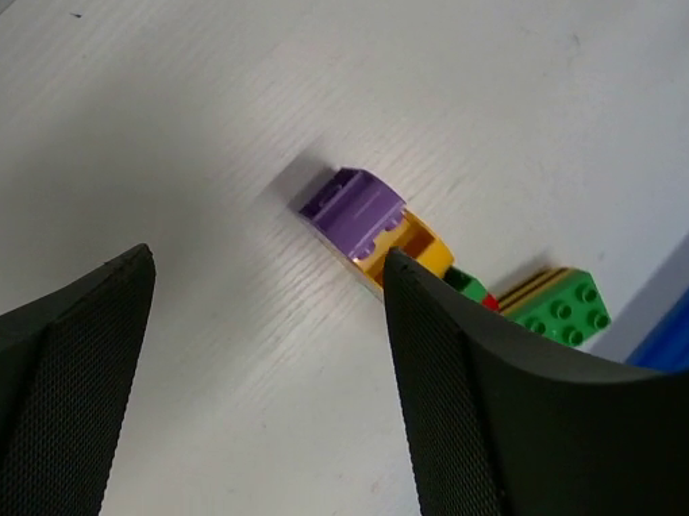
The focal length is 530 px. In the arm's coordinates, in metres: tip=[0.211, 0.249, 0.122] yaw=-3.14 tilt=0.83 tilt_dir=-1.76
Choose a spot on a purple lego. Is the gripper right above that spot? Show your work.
Purple lego: pixel (355, 205)
Spot straight below the gripper: (226, 215)
Offset right in the picture ≈ 0.045 m
Offset up in the picture ≈ 0.009 m
Picture right, in the arm's axes = (cos(yaw), sin(yaw)) = (cos(-3.14), sin(-3.14)) = (-1.000, -0.002)
Picture up, in the arm's axes = (-sin(yaw), cos(yaw)) = (0.002, -1.000)
Move = offset right * picture right + offset up * picture up = 0.045 * (-1.000, -0.002) + 0.009 * (0.002, -1.000) = (-0.045, -0.009) m
Target = tip + move = (0.211, 0.249) + (-0.045, -0.009) = (0.166, 0.240) m
Distance to move = sqrt((-0.045)^2 + (-0.009)^2) = 0.046 m
Lined up (within 0.02 m)? 0.046 >= 0.02, so no
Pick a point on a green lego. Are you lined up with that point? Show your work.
Green lego: pixel (565, 310)
Spot straight below the gripper: (226, 215)
Offset right in the picture ≈ 0.165 m
Offset up in the picture ≈ -0.046 m
Picture right, in the arm's axes = (cos(yaw), sin(yaw)) = (cos(-3.14), sin(-3.14)) = (-1.000, -0.002)
Picture up, in the arm's axes = (-sin(yaw), cos(yaw)) = (0.002, -1.000)
Move = offset right * picture right + offset up * picture up = 0.165 * (-1.000, -0.002) + (-0.046) * (0.002, -1.000) = (-0.165, 0.046) m
Target = tip + move = (0.211, 0.249) + (-0.165, 0.046) = (0.046, 0.295) m
Distance to move = sqrt((-0.165)^2 + 0.046^2) = 0.171 m
Lined up (within 0.02 m)? 0.171 >= 0.02, so no
